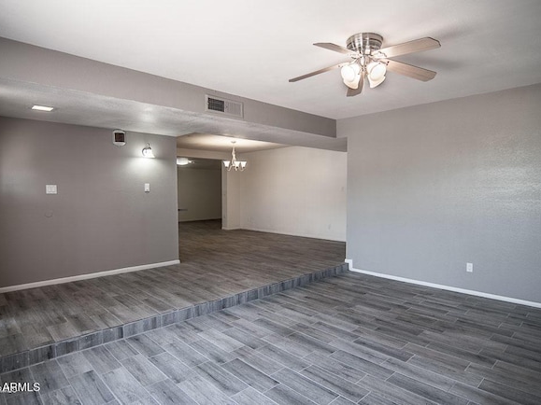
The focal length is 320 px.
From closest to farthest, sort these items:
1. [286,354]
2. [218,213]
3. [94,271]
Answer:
[286,354] < [94,271] < [218,213]

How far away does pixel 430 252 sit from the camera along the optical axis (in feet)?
15.9

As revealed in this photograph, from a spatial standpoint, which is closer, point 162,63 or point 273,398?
point 273,398

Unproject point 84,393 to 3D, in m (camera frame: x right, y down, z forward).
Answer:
(-1.37, 1.41, 2.38)

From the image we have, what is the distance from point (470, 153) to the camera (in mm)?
4434

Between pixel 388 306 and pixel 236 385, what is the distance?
2358 millimetres

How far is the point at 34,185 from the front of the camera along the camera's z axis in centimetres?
455

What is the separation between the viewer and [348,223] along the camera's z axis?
5756 mm

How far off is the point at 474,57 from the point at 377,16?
1385mm

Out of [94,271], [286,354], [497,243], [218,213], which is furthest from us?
[218,213]

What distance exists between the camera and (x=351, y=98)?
4.42m

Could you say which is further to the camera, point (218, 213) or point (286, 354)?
point (218, 213)

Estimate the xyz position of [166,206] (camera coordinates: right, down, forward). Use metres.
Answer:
(-1.92, 0.08, 6.01)

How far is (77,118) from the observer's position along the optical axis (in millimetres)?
4406

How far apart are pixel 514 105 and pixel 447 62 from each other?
1.58 metres

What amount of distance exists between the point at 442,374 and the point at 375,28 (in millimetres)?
2798

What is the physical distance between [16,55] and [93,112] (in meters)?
1.26

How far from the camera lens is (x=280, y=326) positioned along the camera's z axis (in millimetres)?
3537

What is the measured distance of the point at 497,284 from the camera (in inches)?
168

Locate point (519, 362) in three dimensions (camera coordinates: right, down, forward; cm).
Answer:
(213, 137, 277)

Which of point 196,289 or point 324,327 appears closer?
point 324,327

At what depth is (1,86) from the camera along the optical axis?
292 centimetres

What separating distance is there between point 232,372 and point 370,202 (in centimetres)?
373
